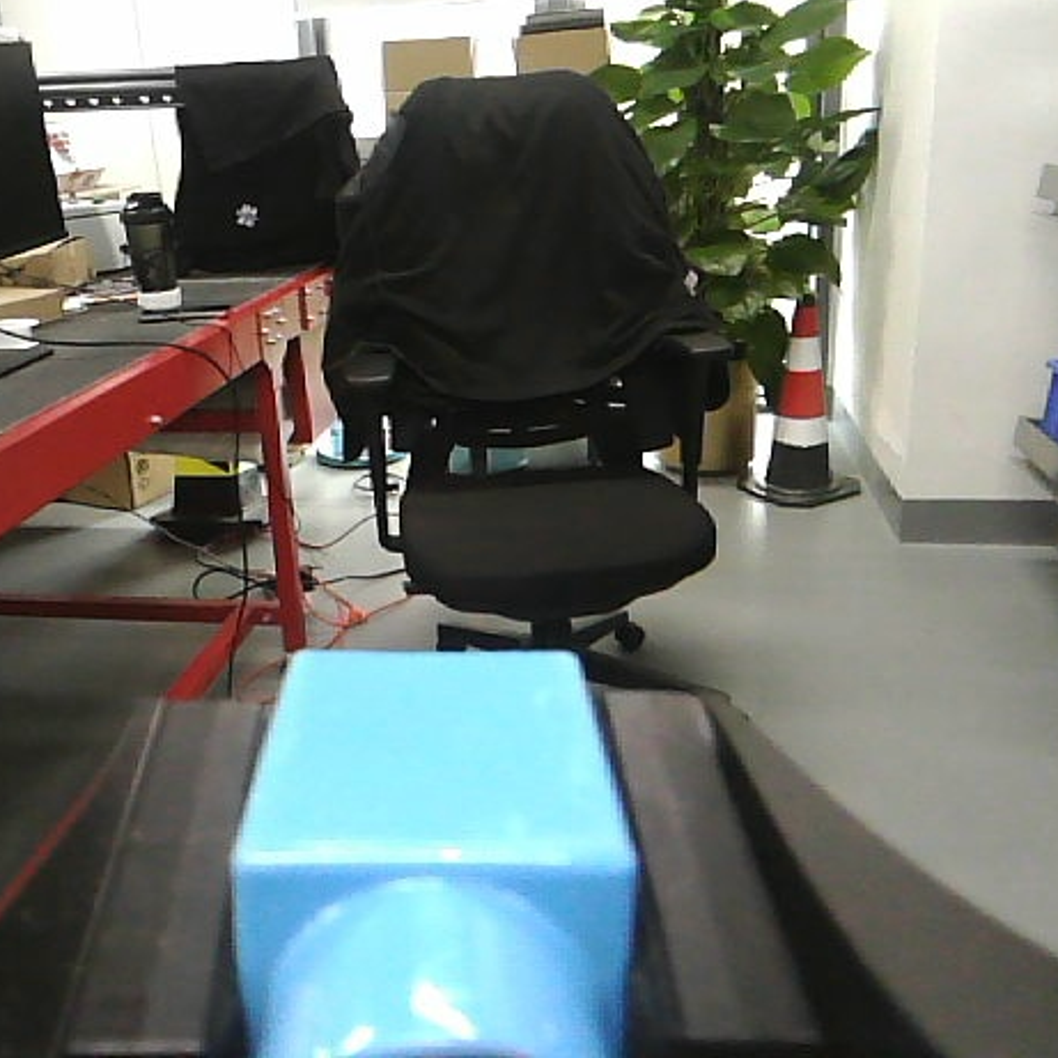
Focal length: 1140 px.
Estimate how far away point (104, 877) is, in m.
0.083
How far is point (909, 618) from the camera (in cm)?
232.1
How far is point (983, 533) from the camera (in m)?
2.603
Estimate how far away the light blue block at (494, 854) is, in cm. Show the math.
Physical span ≈ 2.8 cm
Edge pixels: (235, 854), (634, 854)
Span in the image = 634 − 235 = 399 px
Depth = focal length × physical span / span in the image = 1140 × 2.8 / 399 = 8.0 cm
